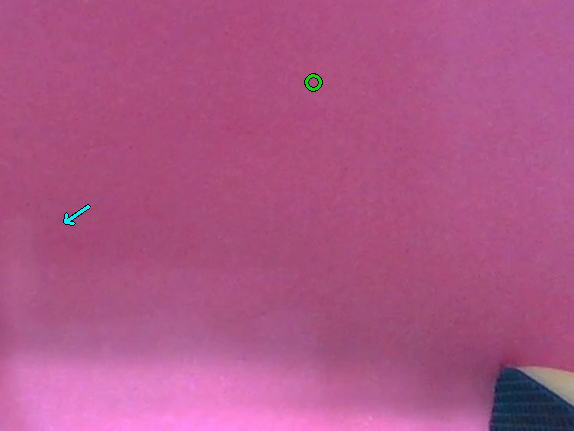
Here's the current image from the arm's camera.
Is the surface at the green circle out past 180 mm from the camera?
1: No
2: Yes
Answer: 1
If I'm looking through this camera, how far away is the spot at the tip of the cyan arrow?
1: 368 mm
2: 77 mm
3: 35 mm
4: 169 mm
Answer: 2
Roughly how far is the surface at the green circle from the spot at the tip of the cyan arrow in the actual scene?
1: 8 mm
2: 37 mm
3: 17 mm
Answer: 2
